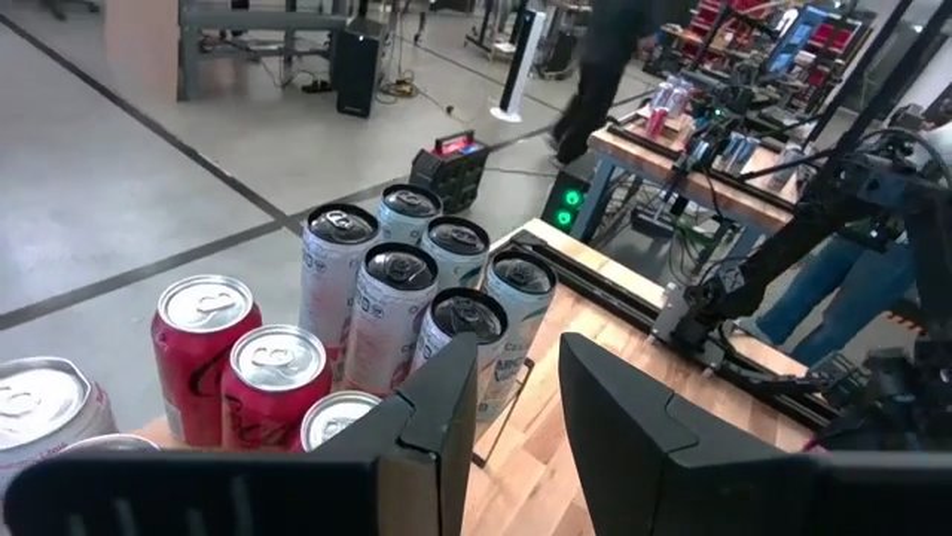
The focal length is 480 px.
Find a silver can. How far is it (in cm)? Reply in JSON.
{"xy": [411, 206], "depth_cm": 41.9}
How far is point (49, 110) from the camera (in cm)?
248.3
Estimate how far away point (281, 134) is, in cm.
297.0
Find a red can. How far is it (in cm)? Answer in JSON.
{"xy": [206, 313], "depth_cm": 30.3}
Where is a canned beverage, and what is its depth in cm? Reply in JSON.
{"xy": [275, 380], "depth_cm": 27.8}
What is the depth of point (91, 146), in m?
2.342
